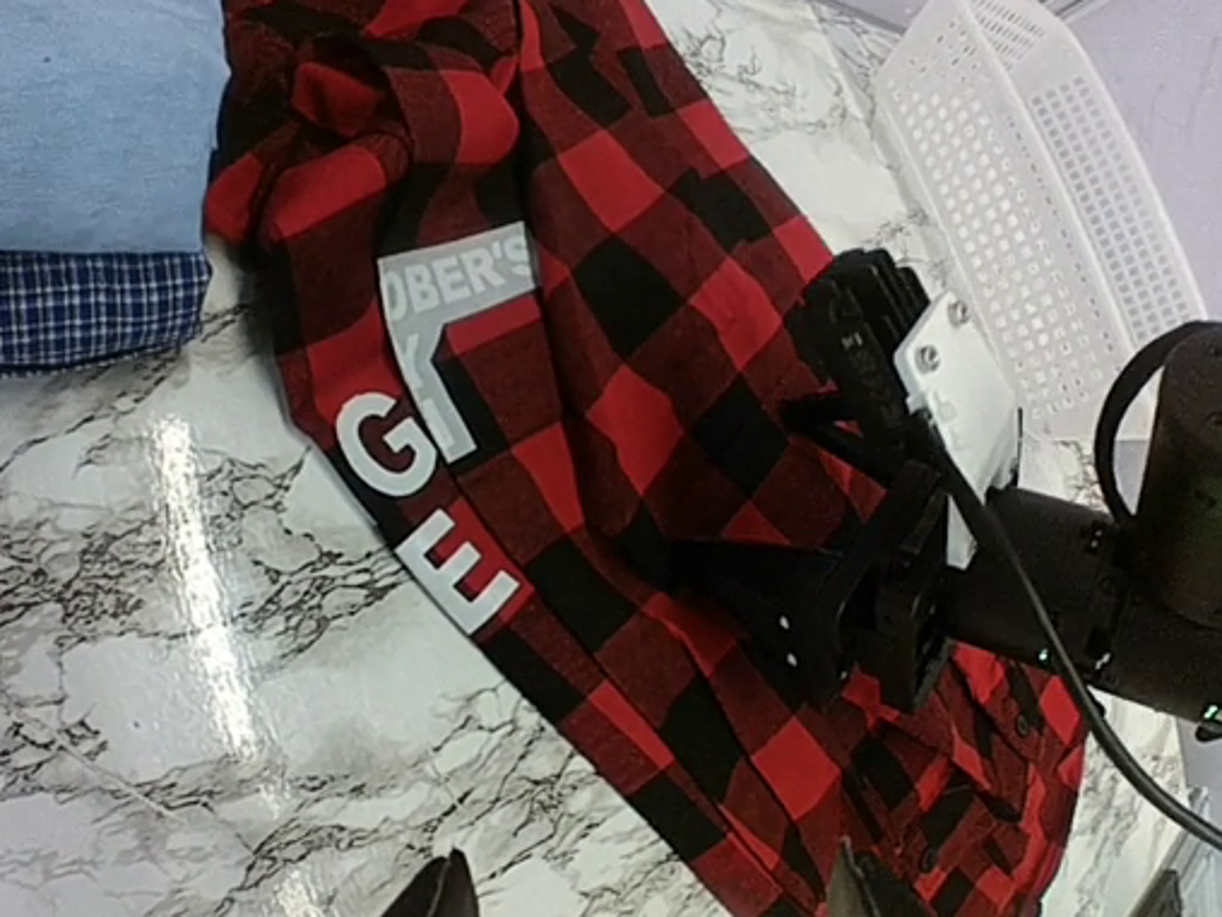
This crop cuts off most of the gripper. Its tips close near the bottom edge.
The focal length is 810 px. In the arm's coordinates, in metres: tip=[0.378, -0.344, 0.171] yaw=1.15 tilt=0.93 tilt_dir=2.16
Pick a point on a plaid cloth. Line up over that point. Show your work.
Plaid cloth: at (537, 270)
Spot straight below the gripper: (342, 791)
Error right in the picture ≈ 0.054 m
Error up in the picture ≈ 0.184 m
Picture right, in the arm's axes = (cos(yaw), sin(yaw)) = (cos(1.15), sin(1.15)) = (0.408, 0.913)
Picture up, in the arm's axes = (-sin(yaw), cos(yaw)) = (-0.913, 0.408)
Move = error right · picture right + error up · picture up = 0.054 · (0.408, 0.913) + 0.184 · (-0.913, 0.408) = (-0.146, 0.124) m
Target = tip + move = (0.378, -0.344) + (-0.146, 0.124) = (0.232, -0.220) m
Length of the move = √((-0.146)² + 0.124²) = 0.192 m
Lined up already (within 0.02 m)? 0.192 ≥ 0.02, so no
